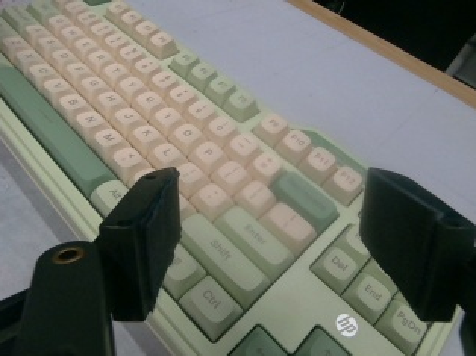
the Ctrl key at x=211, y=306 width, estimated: 2.2 centimetres
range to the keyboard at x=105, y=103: 20.1 centimetres
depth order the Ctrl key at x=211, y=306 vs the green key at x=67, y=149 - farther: the green key
